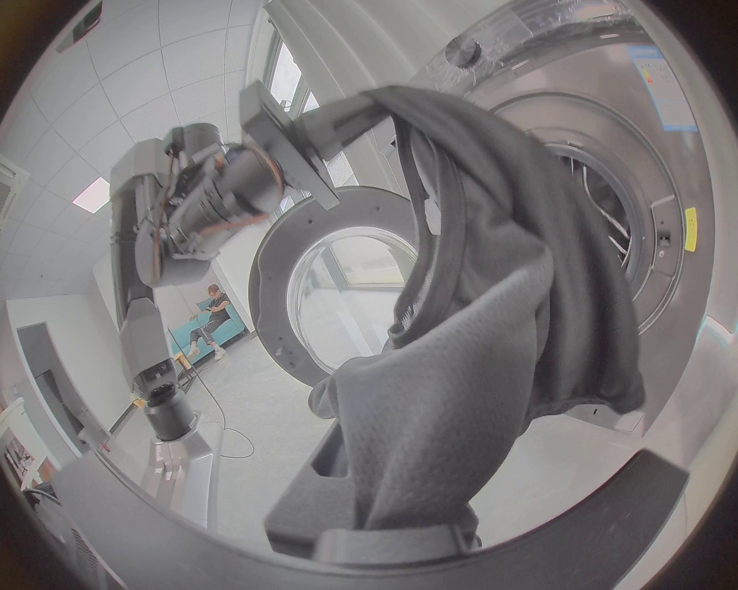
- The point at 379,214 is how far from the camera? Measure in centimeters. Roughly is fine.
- ~36 cm.
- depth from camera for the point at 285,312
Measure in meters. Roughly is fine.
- ~0.37 m.
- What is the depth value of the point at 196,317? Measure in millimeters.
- ~2676 mm.
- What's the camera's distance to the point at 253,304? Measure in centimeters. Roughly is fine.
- ~37 cm.
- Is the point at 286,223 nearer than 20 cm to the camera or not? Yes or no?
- No.
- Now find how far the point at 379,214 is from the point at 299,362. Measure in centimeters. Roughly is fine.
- ~34 cm.
